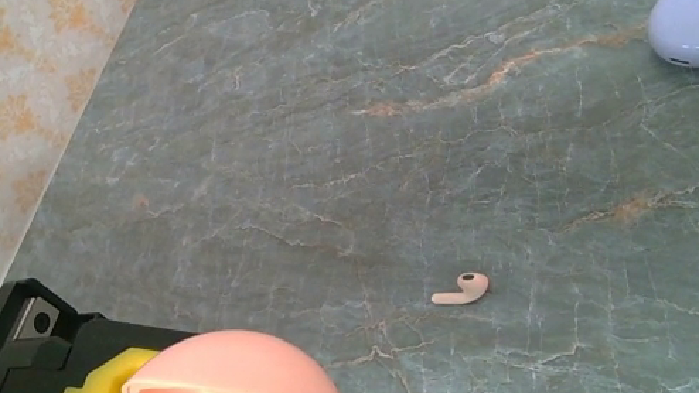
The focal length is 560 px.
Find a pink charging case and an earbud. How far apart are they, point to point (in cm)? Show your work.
Pink charging case: pixel (251, 379), depth ≈ 10.5 cm
Earbud: pixel (474, 284), depth ≈ 28.9 cm
Gap in the image plane ≈ 10.7 cm
Depth gap = 28.9 − 10.5 = 18.4 cm
Total distance = √(gap in the image plane² + depth gap²) = √(10.7² + 18.4²) = 21.3 cm
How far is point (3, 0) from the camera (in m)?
0.61
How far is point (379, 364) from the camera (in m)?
0.32
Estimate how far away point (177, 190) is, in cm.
47.8
